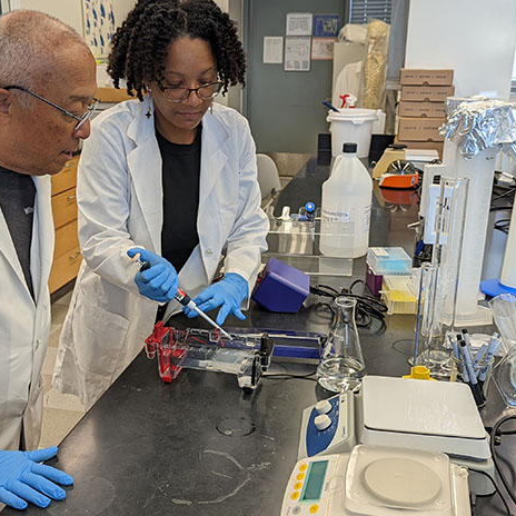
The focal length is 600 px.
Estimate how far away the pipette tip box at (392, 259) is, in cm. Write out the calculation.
Edges: (366, 261), (412, 261)
Actual size ≈ 13.3 cm
Apparent size = 412 − 366 = 46 px
Distance from the camera = focal length × actual size / apparent size = 600 × 13.3 / 46 = 173.5 cm
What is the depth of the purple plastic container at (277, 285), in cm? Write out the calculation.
Edges: (260, 278), (305, 301)
Actual size ≈ 13.1 cm
Apparent size = √((305 − 260)² + (301 − 278)²) = 51 px
Distance from the camera = focal length × actual size / apparent size = 600 × 13.1 / 51 = 154.1 cm
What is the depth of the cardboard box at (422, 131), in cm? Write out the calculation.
Edges: (395, 129), (439, 130)
Actual size ≈ 25.9 cm
Apparent size = √((439 − 395)² + (130 − 129)²) = 44 px
Distance from the camera = focal length × actual size / apparent size = 600 × 25.9 / 44 = 353.2 cm
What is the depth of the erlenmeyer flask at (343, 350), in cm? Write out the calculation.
Edges: (355, 299), (332, 393)
Actual size ≈ 19.7 cm
Apparent size = √((355 − 332)² + (393 − 299)²) = 97 px
Distance from the camera = focal length × actual size / apparent size = 600 × 19.7 / 97 = 121.9 cm
